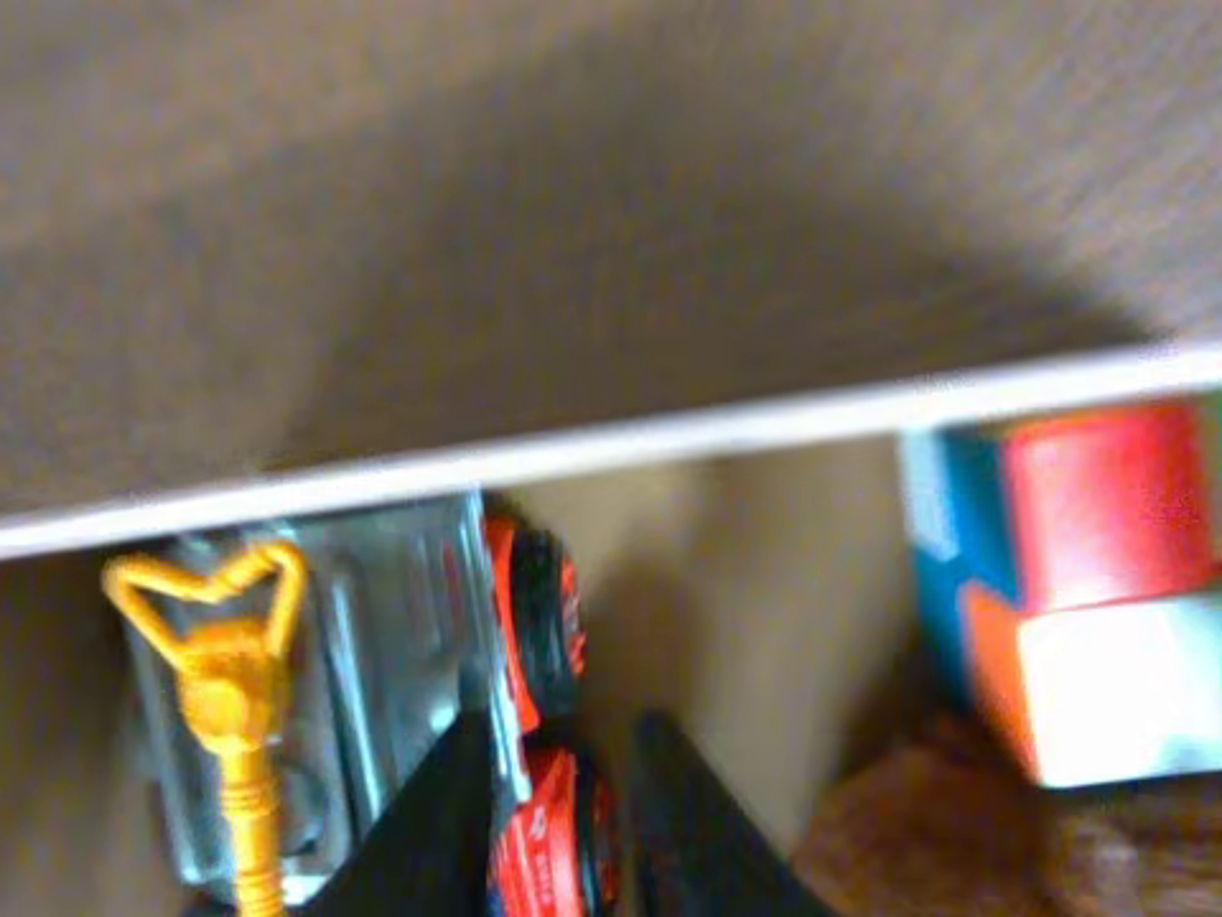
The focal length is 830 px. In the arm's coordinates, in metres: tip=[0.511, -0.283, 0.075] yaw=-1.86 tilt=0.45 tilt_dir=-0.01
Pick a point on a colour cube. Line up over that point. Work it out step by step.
Colour cube: pixel (1129, 587)
Where the gripper would land: (614, 615)
Gap right in the picture ≈ 0.072 m
Gap up in the picture ≈ 0.017 m
Picture right, in the arm's axes = (cos(yaw), sin(yaw)) = (cos(-1.86), sin(-1.86)) = (-0.285, -0.958)
Picture up, in the arm's axes = (-sin(yaw), cos(yaw)) = (0.958, -0.285)
Move = gap right × picture right + gap up × picture up = 0.072 × (-0.285, -0.958) + 0.017 × (0.958, -0.285) = (-0.004, -0.074) m
Target = tip + move = (0.511, -0.283) + (-0.004, -0.074) = (0.507, -0.357) m
Length of the move = √((-0.004)² + (-0.074)²) = 0.074 m
Lined up before the move (within 0.02 m)? 0.074 ≥ 0.02, so no
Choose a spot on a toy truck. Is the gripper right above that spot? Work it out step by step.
Toy truck: pixel (339, 689)
Where the gripper would land: (614, 615)
Gap right in the picture ≈ -0.029 m
Gap up in the picture ≈ 0.004 m
Picture right, in the arm's axes = (cos(yaw), sin(yaw)) = (cos(-1.86), sin(-1.86)) = (-0.285, -0.958)
Picture up, in the arm's axes = (-sin(yaw), cos(yaw)) = (0.958, -0.285)
Move = gap right × picture right + gap up × picture up = -0.029 × (-0.285, -0.958) + 0.004 × (0.958, -0.285) = (0.012, 0.027) m
Target = tip + move = (0.511, -0.283) + (0.012, 0.027) = (0.523, -0.256) m
Length of the move = √(0.012² + 0.027²) = 0.030 m
Lined up (within 0.02 m)? 0.030 ≥ 0.02, so no
